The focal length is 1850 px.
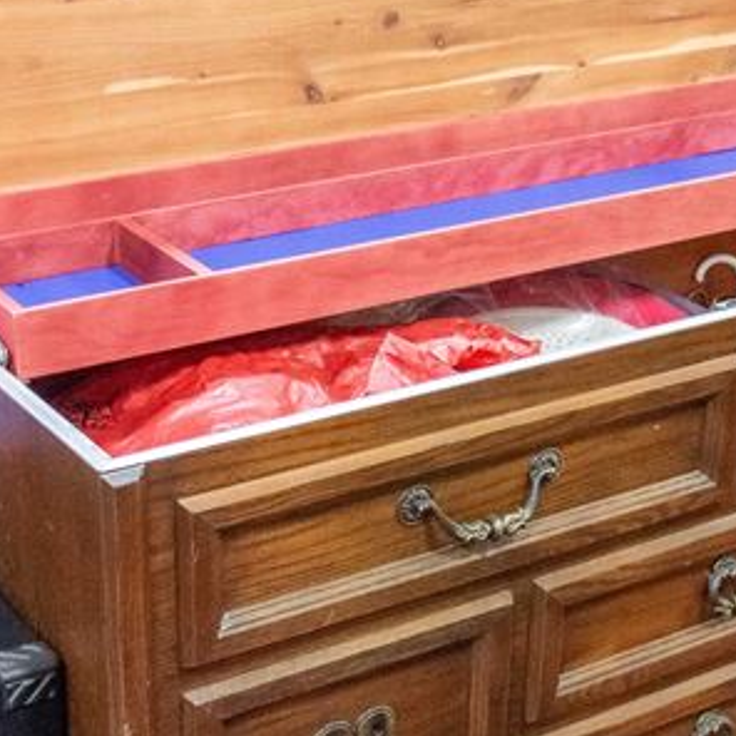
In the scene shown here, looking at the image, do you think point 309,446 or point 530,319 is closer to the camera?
point 309,446

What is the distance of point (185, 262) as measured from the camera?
6.13 feet

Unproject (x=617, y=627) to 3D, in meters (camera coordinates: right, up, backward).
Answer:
(0.28, -0.29, -2.04)

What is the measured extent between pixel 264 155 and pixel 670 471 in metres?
0.57

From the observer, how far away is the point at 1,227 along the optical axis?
195cm

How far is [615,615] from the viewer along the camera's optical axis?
2031 mm

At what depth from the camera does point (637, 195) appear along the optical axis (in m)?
2.12

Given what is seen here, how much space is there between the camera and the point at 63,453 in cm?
166

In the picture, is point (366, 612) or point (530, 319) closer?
point (366, 612)

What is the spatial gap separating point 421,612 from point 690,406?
0.38 meters

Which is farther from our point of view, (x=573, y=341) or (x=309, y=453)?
(x=573, y=341)

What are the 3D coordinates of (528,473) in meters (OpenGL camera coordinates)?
(0.16, -0.11, -1.88)

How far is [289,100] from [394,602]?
2.01ft

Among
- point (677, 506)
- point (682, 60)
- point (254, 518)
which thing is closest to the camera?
point (254, 518)

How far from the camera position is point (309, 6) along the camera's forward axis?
2.08m

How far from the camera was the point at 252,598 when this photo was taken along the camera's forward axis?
1.74 m

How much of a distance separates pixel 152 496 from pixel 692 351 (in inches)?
25.2

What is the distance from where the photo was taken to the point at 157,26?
1.99 m

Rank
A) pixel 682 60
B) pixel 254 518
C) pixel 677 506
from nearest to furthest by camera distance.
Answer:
1. pixel 254 518
2. pixel 677 506
3. pixel 682 60

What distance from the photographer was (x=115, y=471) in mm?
1601

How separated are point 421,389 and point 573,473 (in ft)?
0.77

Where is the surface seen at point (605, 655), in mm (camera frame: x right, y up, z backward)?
(263, -319, -2041)

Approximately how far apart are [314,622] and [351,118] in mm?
661
